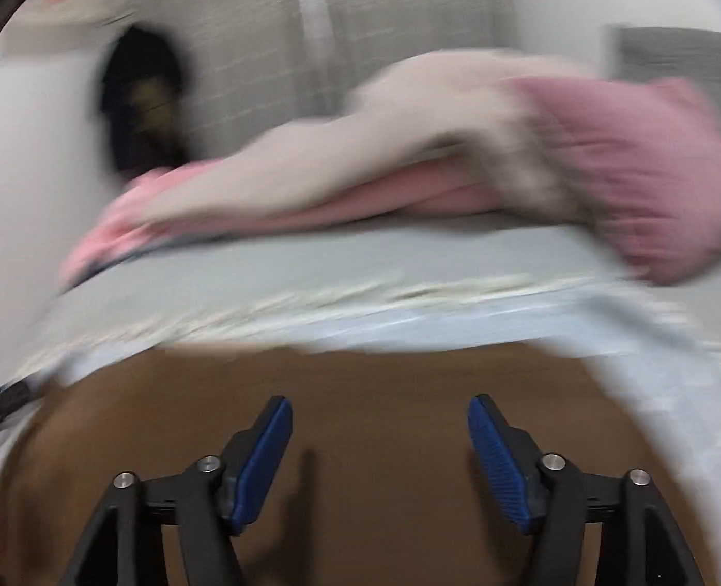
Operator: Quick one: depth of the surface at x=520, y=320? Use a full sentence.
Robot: The picture puts the surface at x=520, y=320 at a depth of 256 mm.
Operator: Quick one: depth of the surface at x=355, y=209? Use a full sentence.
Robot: The picture puts the surface at x=355, y=209 at a depth of 438 mm.
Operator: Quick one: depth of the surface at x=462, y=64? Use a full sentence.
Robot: The picture puts the surface at x=462, y=64 at a depth of 458 mm.
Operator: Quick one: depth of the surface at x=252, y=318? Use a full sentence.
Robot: The picture puts the surface at x=252, y=318 at a depth of 311 mm.
